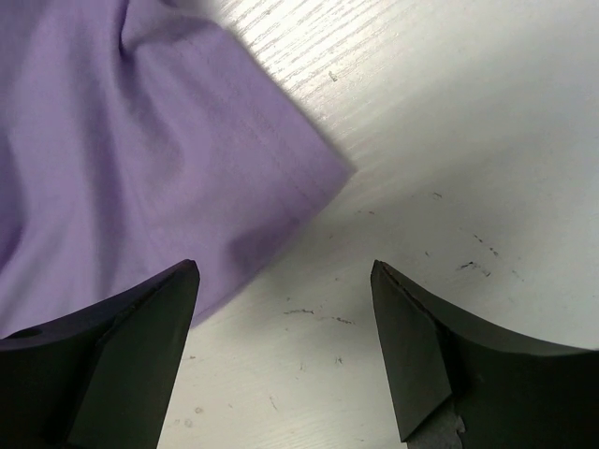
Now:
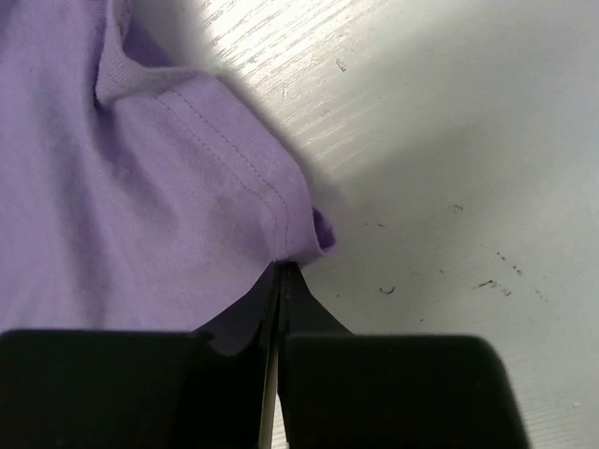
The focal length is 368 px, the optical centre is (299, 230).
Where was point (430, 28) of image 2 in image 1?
[404, 45]
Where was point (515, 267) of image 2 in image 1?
[491, 249]
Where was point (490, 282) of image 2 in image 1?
[471, 263]
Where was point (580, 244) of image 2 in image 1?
[547, 226]
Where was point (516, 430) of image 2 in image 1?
on the gripper
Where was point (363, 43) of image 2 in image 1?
[350, 58]
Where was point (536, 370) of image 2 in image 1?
hidden
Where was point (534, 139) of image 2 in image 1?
[497, 134]
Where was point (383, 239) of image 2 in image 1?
[374, 225]
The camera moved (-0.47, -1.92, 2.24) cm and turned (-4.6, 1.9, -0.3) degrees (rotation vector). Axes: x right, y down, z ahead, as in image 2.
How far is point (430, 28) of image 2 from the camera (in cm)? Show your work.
In image 1: (404, 45)
Lens distortion: small
With the camera's turn undone = (404, 45) rotated by (4.6, -1.9, 0.3) degrees = (396, 9)
Disparity in x = 396 − 430 = -34 px
Pixels from centre = 396 − 299 = 97 px
Depth = (focal length × move right − pixels from centre × move ahead) ÷ disparity = (368 × (-0.47) − 97 × 2.24) ÷ (-34) = (-172.96 − 217.28) ÷ (-34) = -390.24 ÷ (-34) = 11.5 cm
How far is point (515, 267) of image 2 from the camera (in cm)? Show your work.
In image 1: (491, 249)
Lens distortion: small
With the camera's turn undone = (491, 249) rotated by (4.6, -1.9, 0.3) degrees = (476, 220)
Disparity in y = 220 − 267 = -47 px
Pixels from centre = 220 − 230 = -10 px
Depth = (focal length × move down − pixels from centre × move ahead) ÷ disparity = (368 × (-1.92) − (-10) × 2.24) ÷ (-47) = (-706.56 − (-22.4)) ÷ (-47) = -684.16 ÷ (-47) = 14.6 cm
